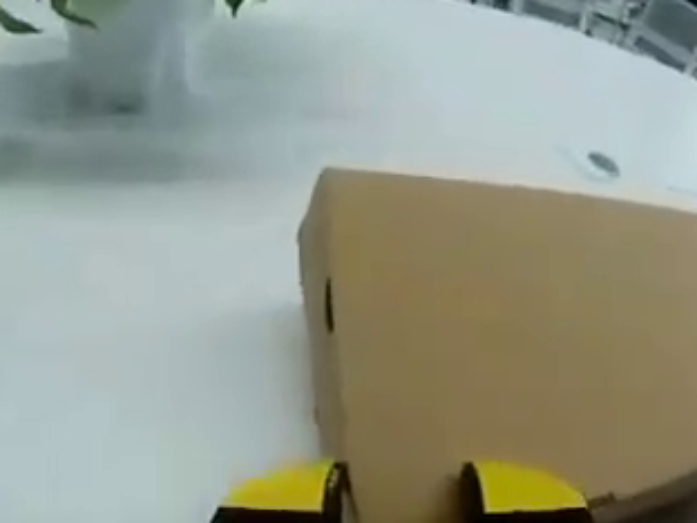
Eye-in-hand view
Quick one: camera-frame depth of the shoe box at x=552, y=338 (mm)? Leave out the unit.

149

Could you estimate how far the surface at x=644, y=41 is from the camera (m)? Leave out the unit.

2.446

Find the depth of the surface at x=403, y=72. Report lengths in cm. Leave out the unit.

51.4

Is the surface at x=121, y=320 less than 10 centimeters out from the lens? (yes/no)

No.

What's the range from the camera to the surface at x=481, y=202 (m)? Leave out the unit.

0.185

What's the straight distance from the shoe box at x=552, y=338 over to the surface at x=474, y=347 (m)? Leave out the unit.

0.030

